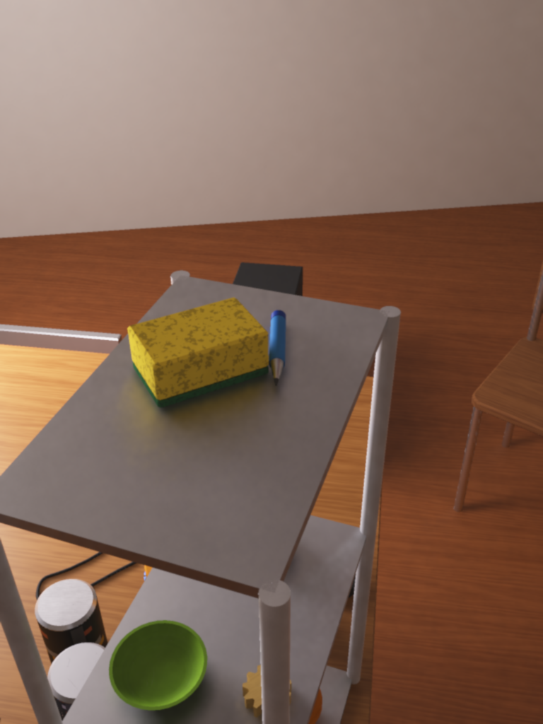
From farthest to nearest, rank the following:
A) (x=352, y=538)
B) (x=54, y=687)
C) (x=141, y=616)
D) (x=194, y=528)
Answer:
(x=54, y=687) > (x=352, y=538) > (x=141, y=616) > (x=194, y=528)

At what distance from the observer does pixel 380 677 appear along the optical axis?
194.2cm

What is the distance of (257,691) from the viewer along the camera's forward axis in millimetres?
619

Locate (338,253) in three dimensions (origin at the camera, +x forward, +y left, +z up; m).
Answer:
(3.825, -0.344, 0.558)

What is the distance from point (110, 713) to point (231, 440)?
0.29 meters

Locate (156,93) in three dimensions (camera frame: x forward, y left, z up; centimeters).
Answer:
(366.9, 56.7, 132.4)

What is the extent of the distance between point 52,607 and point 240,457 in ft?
1.78

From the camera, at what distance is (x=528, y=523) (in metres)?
2.36

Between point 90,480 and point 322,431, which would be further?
point 322,431

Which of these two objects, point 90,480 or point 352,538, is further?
point 352,538

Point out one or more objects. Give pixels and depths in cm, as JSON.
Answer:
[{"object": "marker", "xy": [277, 343], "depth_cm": 55.9}, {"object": "sponge", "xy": [199, 351], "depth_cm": 50.9}]

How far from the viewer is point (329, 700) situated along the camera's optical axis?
0.91 meters

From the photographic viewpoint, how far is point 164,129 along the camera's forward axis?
3.78m

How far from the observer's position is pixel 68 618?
888 mm

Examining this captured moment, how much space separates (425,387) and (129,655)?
2394 mm

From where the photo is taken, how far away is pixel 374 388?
2.169ft

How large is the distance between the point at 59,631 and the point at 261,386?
0.52 m

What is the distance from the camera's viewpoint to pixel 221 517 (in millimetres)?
438
